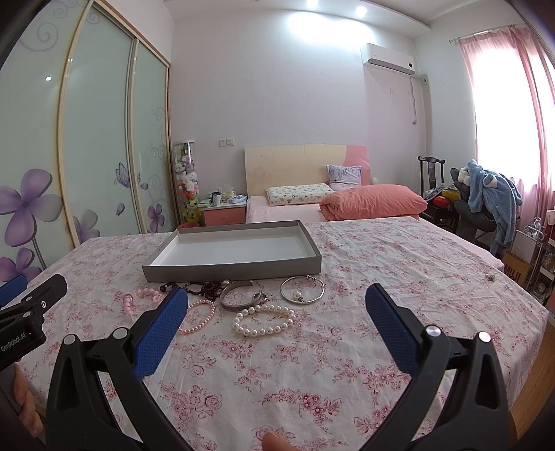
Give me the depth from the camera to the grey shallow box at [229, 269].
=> About 342 mm
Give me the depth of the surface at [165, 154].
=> About 2083 mm
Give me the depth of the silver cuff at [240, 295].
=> About 316 mm
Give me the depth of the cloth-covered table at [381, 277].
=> About 332 mm
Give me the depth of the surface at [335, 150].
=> About 2341 mm
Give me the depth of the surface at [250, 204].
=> About 2086 mm
